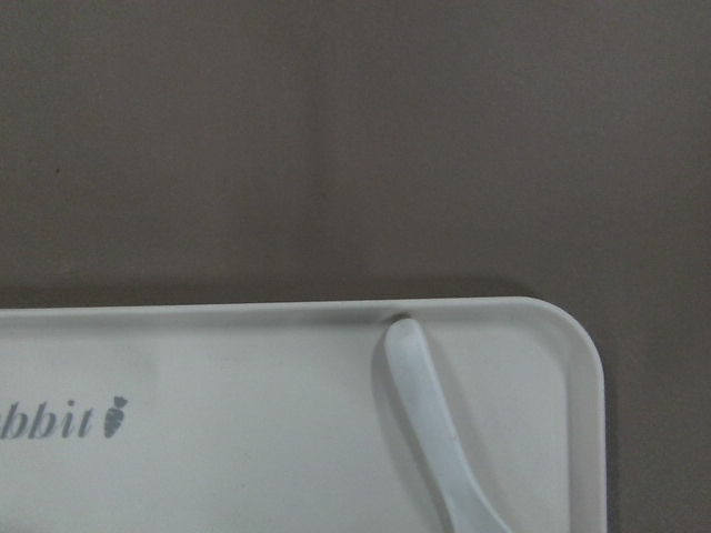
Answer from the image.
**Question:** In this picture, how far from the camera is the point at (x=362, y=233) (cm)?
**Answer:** 21.4

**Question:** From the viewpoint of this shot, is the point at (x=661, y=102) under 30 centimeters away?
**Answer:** Yes

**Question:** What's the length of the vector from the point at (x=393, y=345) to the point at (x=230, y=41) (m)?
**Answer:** 0.141

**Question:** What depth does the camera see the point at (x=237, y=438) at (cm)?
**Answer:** 21.0

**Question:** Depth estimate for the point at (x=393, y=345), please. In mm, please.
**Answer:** 203

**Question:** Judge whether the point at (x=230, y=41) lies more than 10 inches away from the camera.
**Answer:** No

